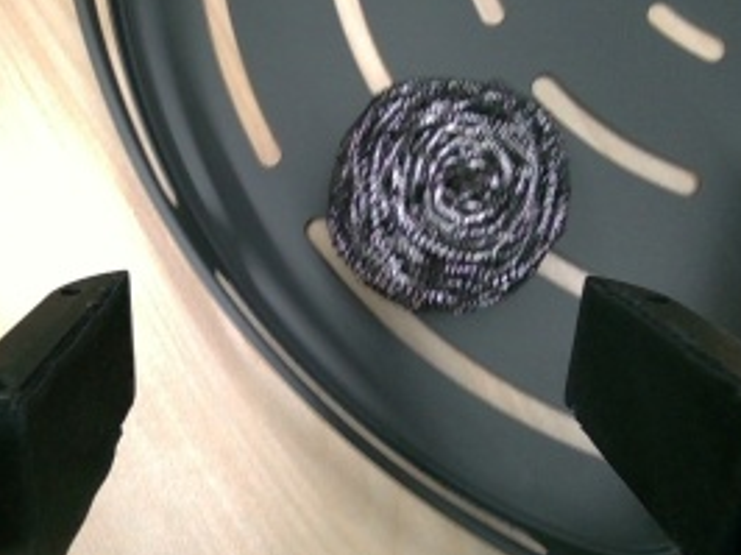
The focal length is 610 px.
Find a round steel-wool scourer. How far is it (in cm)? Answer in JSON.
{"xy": [449, 188], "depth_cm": 14.3}
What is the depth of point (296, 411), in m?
0.185
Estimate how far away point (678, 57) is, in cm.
18.1
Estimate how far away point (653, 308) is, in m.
0.083
